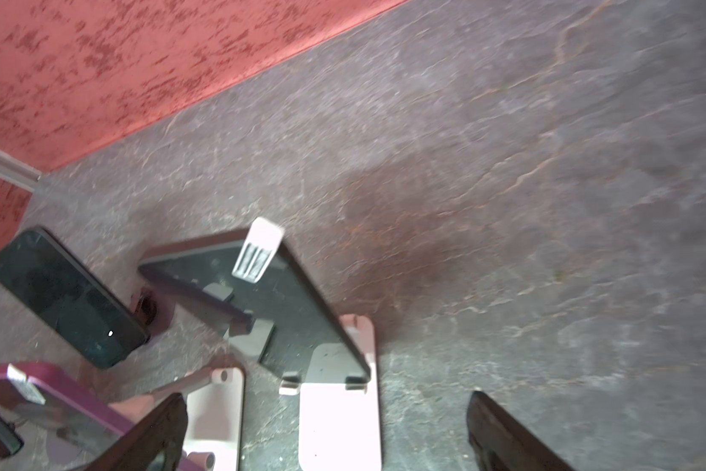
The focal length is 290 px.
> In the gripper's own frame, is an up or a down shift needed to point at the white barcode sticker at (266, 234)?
Up
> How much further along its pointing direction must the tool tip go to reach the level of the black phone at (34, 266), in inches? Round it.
7 inches
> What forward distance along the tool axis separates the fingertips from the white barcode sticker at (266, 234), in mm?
26 millimetres
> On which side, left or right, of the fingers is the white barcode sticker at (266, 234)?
Left
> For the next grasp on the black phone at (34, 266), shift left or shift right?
Left
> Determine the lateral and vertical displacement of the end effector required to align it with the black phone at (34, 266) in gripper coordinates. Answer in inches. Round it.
Left 11 inches; down 2 inches
